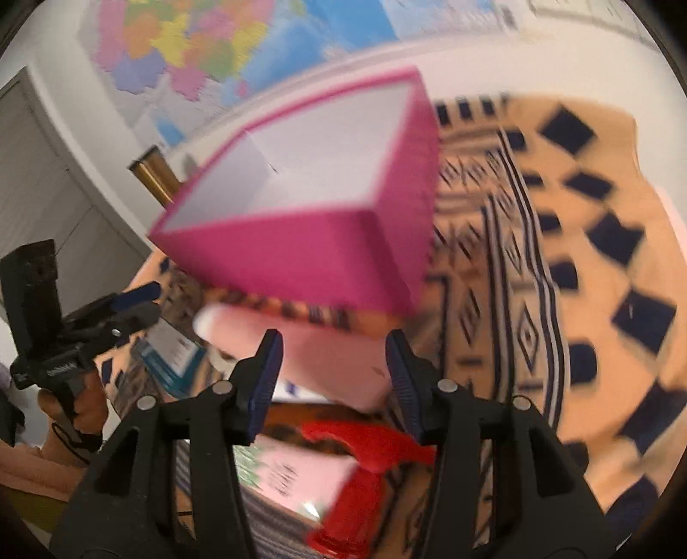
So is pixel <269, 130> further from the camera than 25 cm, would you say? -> Yes.
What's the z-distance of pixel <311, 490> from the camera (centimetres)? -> Estimated at 11.5 cm.
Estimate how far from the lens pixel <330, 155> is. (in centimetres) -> It's about 36.7 cm away.
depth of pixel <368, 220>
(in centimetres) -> Its depth is about 11.3 cm.
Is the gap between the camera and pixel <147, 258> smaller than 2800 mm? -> Yes.
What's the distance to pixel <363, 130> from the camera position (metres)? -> About 0.313 m.
